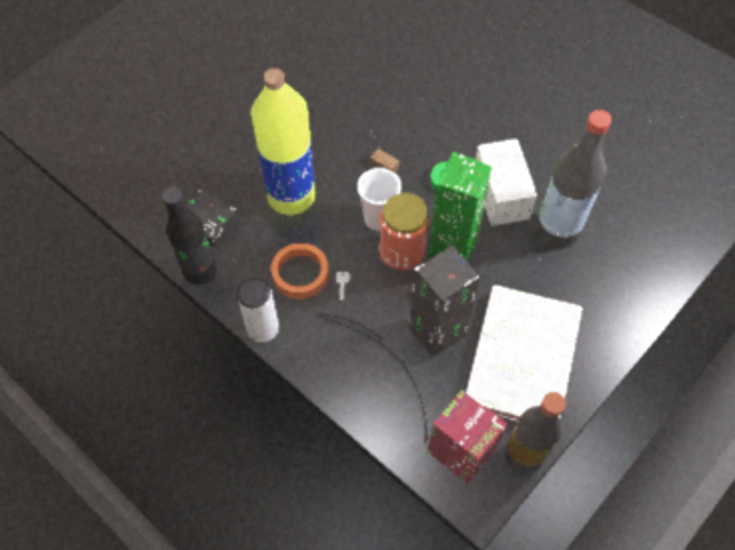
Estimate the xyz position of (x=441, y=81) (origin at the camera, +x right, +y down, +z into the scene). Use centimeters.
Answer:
(14.6, -38.4, 163.2)

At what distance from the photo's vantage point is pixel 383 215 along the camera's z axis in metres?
1.324

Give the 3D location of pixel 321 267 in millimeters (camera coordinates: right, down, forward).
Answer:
(-80, -14, 1418)

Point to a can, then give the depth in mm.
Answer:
[257,309], 1244 mm

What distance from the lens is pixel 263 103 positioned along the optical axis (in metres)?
1.259

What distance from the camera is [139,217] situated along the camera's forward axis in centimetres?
147.7

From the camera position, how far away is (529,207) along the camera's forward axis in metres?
1.436

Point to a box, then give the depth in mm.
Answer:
[465,437], 1139 mm

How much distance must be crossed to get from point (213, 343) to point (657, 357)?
113.7cm

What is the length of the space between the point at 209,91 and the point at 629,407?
1.252 meters

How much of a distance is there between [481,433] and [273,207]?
22.97 inches

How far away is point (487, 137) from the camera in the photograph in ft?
5.129

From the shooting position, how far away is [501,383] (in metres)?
1.293

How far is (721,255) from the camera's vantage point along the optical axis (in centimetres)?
143.7

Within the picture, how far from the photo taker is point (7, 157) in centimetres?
241.2

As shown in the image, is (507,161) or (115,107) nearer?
(507,161)

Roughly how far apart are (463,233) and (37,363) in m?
1.308
